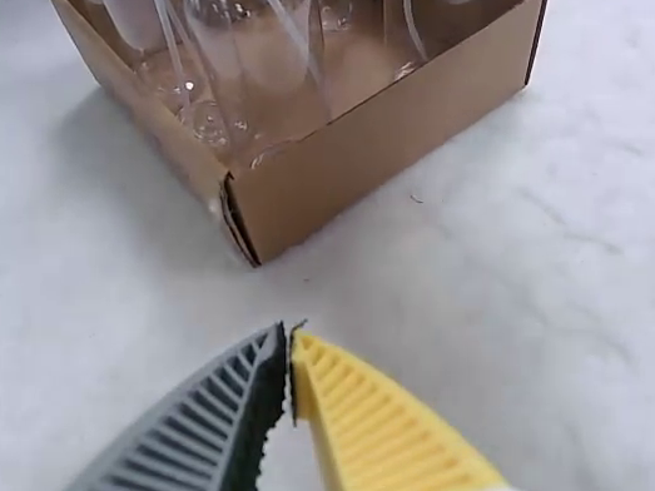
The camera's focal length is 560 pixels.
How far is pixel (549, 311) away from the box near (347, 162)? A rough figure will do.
About 4 inches
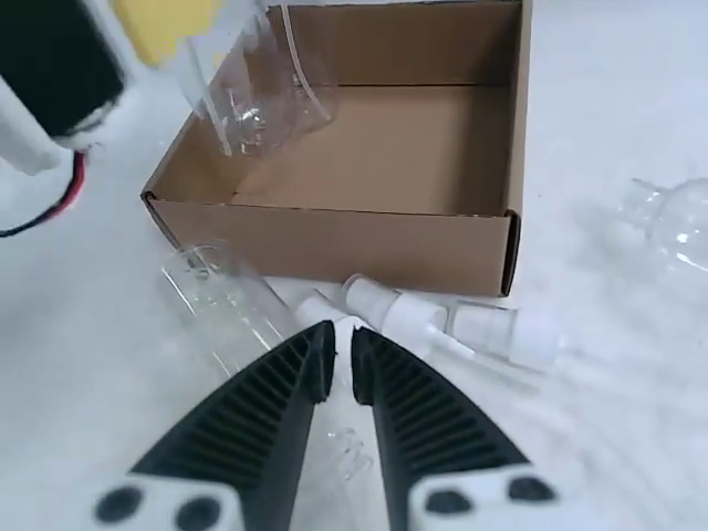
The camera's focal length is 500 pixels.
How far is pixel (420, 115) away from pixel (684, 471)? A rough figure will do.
About 11 inches
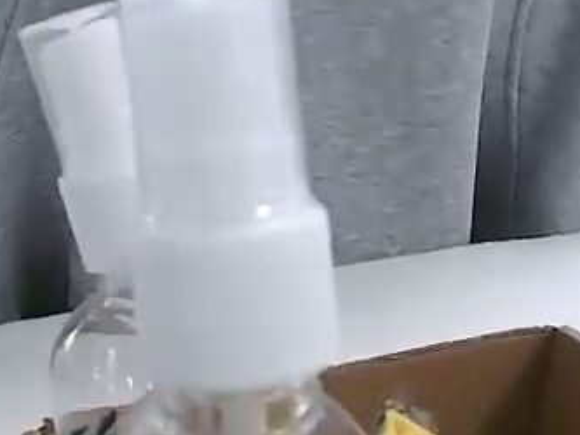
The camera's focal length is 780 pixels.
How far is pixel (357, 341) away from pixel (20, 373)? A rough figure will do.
About 7 inches
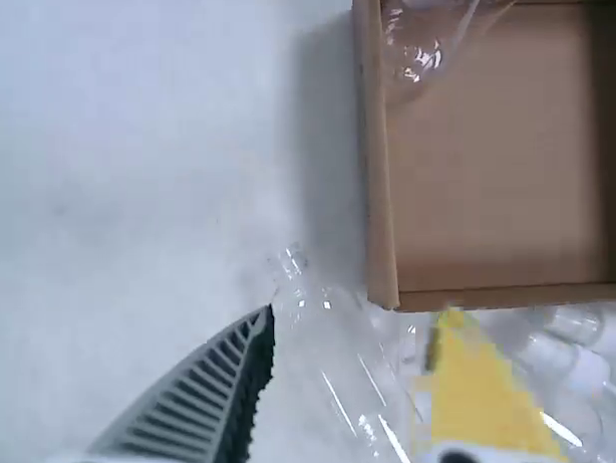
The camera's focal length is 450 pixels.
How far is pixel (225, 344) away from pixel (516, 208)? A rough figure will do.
About 7 inches
